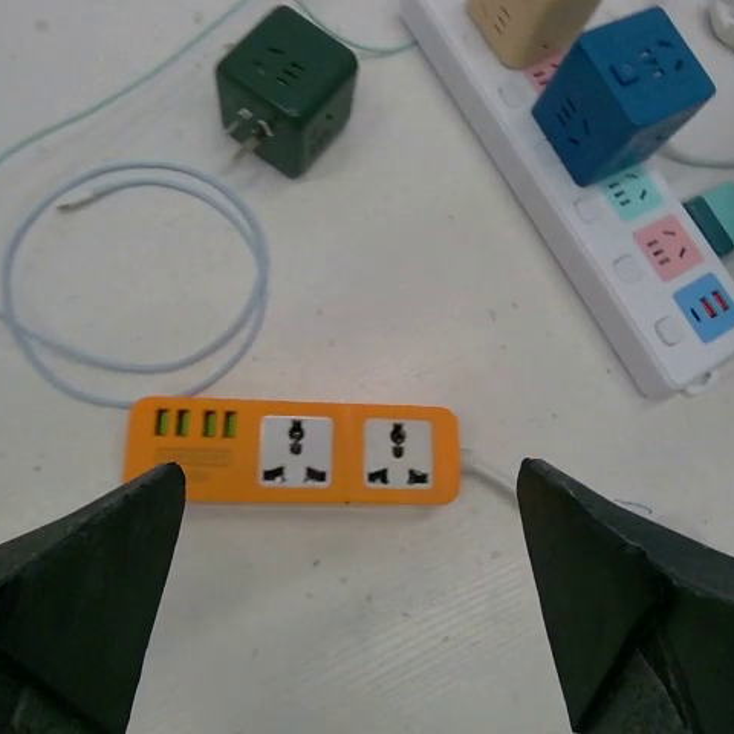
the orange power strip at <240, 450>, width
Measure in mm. I'd say 47 millimeters.
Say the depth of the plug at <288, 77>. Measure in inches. I'd say 11.9 inches.
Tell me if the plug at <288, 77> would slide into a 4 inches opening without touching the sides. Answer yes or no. Yes
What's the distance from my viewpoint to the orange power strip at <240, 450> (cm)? Depth: 27.8 centimeters.
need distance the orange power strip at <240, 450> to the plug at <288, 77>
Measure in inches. Estimated: 7.4 inches.
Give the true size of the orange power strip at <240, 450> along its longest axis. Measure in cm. Somewhere around 15.6 centimeters.
